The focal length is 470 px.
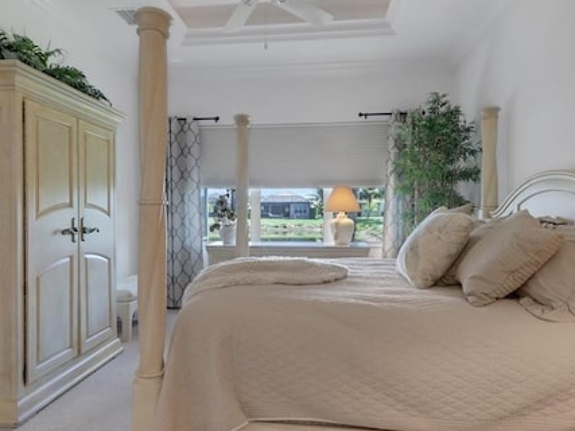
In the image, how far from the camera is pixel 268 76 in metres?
5.23

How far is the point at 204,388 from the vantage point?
1.72 m

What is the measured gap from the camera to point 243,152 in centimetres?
374

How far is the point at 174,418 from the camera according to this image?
1.70m

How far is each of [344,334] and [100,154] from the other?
92.6 inches

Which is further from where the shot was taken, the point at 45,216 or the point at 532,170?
the point at 532,170

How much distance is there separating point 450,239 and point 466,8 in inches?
93.8

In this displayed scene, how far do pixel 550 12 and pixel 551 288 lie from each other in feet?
6.49

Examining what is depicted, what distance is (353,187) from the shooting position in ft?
17.3

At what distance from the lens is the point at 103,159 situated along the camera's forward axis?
3.33 meters

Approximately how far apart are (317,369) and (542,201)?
1.95 meters

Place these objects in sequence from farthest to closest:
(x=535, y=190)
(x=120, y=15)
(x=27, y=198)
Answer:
(x=120, y=15), (x=535, y=190), (x=27, y=198)

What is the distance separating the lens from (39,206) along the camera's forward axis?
2.51 metres

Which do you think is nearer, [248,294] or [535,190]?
[248,294]

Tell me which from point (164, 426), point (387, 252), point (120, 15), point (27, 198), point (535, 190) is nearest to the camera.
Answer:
point (164, 426)

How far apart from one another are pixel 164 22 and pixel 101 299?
7.34 ft

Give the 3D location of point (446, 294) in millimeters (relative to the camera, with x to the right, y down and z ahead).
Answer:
(663, 337, 2081)

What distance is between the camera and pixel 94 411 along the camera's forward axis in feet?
8.07

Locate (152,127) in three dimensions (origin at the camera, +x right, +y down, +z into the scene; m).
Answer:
(-0.49, -0.32, 1.71)

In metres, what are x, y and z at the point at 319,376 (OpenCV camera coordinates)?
(0.11, 0.58, 1.72)

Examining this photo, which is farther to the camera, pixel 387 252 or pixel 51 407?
pixel 387 252

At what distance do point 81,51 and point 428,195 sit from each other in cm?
322

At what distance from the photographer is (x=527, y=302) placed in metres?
1.90
